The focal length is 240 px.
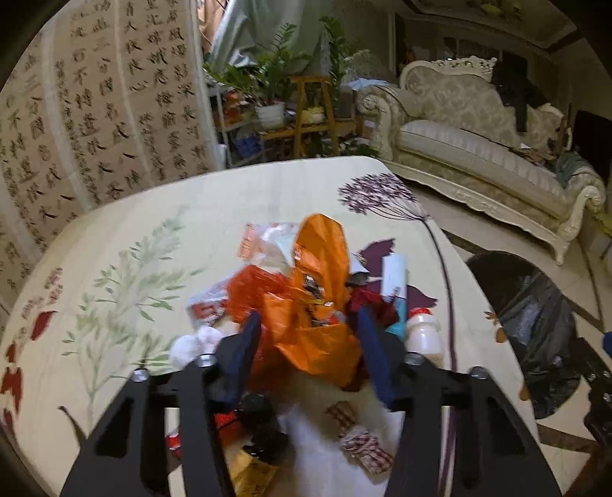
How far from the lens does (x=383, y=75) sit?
2801 millimetres

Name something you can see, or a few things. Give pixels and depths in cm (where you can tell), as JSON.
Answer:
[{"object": "calligraphy screen", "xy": [96, 126]}, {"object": "small white bottle", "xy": [422, 337], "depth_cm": 13.0}, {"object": "bin", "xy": [535, 324]}, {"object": "crumpled orange plastic bag", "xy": [321, 283], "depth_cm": 12.0}, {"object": "dark bottle", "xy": [264, 428], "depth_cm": 10.3}, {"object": "flower-print tablecloth", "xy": [160, 214], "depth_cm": 30.4}]

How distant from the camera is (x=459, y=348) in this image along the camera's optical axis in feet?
0.457

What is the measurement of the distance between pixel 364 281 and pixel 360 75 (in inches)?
131.22

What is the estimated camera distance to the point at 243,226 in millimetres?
262

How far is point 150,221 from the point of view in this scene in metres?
0.292

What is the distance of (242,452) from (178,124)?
1.052m

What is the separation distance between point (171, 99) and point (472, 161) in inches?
61.83

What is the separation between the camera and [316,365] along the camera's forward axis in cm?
10.2

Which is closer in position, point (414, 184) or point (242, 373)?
point (242, 373)

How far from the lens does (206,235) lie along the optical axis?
10.07 inches

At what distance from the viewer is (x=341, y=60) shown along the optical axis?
0.912 meters

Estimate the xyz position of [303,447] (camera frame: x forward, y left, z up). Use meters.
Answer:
(0.106, 0.003, -0.113)

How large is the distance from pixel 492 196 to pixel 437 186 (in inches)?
15.43

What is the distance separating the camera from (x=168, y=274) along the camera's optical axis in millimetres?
213

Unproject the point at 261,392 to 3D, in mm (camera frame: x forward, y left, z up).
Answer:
(133, 31, -88)

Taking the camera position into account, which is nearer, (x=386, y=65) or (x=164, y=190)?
(x=164, y=190)

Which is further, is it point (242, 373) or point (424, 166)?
point (424, 166)
